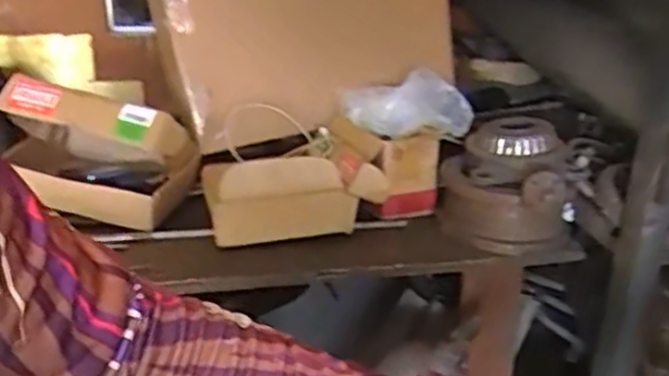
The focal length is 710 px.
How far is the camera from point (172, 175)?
1236 millimetres

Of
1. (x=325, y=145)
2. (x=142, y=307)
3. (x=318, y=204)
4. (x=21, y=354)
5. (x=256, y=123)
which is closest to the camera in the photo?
(x=21, y=354)

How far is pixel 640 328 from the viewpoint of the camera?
1299mm

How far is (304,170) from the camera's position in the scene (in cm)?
115.0

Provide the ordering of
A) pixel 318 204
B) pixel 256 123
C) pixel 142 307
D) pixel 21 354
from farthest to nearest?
1. pixel 256 123
2. pixel 318 204
3. pixel 142 307
4. pixel 21 354

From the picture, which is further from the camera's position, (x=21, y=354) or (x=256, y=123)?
(x=256, y=123)

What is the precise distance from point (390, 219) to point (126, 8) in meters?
1.209

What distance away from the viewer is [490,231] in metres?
1.121

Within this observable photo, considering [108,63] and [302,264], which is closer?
[302,264]

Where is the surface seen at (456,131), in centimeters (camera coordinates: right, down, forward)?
(21.9, -10.1, 125.8)

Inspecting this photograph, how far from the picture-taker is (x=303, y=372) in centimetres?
36.2

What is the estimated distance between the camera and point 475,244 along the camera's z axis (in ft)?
3.726

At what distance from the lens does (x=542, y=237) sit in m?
1.097

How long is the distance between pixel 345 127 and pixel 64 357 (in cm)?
103.6

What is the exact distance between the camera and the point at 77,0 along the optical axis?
184.8cm

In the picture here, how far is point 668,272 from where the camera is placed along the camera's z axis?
1.314 metres

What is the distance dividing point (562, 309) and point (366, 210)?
1.900 ft

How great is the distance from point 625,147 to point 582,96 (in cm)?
19.5

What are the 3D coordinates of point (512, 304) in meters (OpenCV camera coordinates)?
(0.303, 0.199, 1.194)

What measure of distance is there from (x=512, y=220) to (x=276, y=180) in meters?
0.387

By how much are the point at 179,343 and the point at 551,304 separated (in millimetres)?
1299

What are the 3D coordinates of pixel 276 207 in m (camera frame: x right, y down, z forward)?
(-0.093, 0.031, 1.133)
